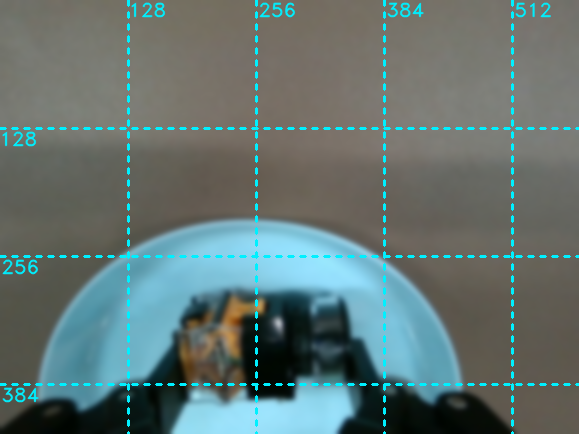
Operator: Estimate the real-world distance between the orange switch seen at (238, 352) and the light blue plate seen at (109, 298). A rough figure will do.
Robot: Around 7 centimetres.
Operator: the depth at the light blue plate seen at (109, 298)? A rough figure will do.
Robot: Around 16 centimetres.
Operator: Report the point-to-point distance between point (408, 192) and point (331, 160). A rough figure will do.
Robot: Around 4 centimetres.
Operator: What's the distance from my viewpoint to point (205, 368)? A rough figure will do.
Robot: Around 14 centimetres.
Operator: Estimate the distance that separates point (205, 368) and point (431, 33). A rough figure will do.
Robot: Around 16 centimetres.
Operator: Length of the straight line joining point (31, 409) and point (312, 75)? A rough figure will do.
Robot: Around 15 centimetres.
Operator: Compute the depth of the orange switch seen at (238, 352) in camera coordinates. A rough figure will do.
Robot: Around 13 centimetres.
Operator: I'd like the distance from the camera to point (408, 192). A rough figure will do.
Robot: Around 16 centimetres.
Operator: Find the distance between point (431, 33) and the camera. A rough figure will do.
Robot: Around 14 centimetres.
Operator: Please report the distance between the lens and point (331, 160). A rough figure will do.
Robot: Around 15 centimetres.
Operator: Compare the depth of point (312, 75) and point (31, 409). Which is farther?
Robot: Point (312, 75).
